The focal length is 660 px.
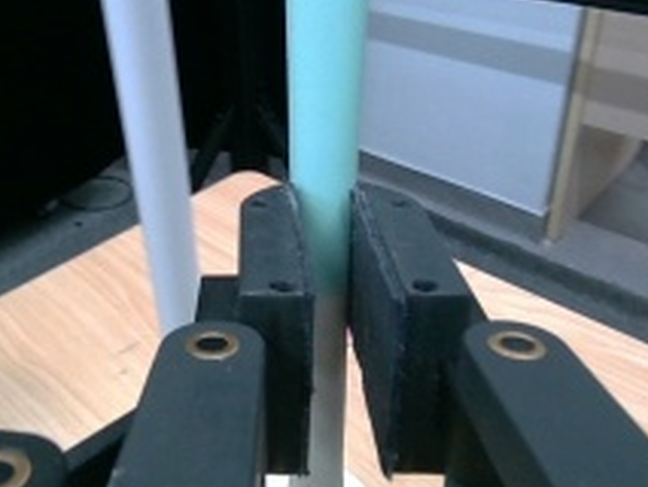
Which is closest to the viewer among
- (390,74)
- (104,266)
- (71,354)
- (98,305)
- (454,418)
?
(454,418)

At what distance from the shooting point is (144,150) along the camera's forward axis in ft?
0.69

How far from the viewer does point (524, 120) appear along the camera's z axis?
157.2cm

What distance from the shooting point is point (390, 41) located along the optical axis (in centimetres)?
170.9

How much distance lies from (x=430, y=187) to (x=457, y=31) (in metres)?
0.45

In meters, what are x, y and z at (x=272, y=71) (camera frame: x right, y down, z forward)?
(-0.131, -0.434, 1.638)

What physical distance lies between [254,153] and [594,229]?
89.1 centimetres

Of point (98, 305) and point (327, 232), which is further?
point (98, 305)

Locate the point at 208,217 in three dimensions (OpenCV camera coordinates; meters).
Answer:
(-0.126, -0.028, 0.710)

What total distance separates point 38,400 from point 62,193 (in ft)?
4.63

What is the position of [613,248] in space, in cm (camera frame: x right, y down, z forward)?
(69.2, 0.8, 166.0)

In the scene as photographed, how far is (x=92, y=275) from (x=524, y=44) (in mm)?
1178

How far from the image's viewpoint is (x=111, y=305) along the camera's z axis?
592mm

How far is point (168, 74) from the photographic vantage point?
0.20 metres

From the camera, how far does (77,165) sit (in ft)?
5.90

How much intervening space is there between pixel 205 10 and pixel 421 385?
1744 mm

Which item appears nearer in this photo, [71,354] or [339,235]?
[339,235]

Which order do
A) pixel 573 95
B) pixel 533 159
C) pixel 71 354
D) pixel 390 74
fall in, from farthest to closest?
pixel 390 74
pixel 533 159
pixel 573 95
pixel 71 354

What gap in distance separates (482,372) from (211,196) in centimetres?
69.6

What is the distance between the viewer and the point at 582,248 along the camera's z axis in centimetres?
166.1

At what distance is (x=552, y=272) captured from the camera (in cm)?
159.1

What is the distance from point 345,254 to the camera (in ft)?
0.35

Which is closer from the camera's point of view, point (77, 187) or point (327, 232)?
point (327, 232)
